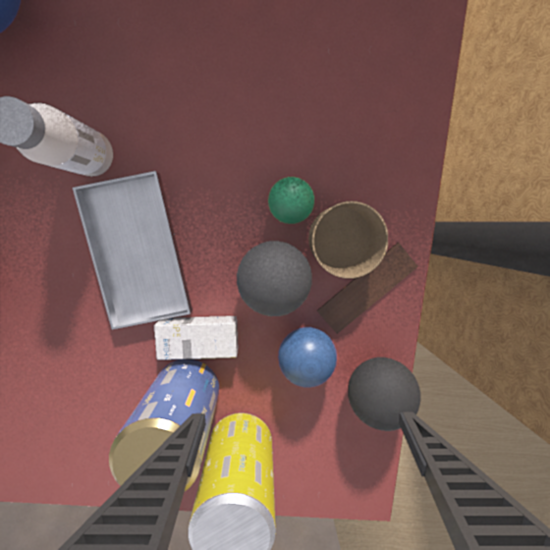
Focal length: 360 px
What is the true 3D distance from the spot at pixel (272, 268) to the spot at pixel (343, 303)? 4.2 inches
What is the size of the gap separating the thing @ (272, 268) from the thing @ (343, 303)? 1.3 inches
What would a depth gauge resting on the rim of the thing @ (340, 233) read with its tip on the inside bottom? 1.7 inches
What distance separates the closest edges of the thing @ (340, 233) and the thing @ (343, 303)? 0.4 inches
